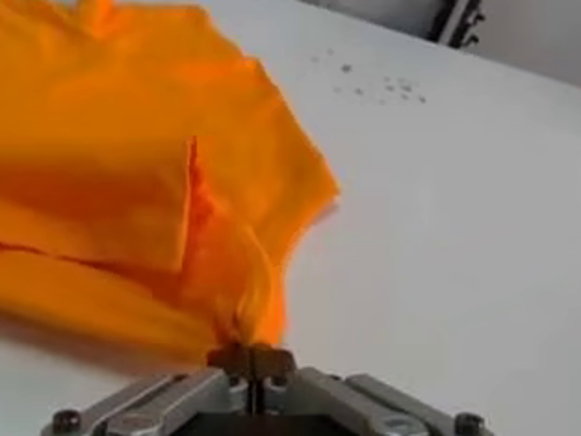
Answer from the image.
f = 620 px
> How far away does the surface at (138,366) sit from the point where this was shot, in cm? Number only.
26
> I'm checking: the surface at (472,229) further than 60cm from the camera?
nope
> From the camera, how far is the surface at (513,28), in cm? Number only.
193
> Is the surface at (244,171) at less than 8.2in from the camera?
nope
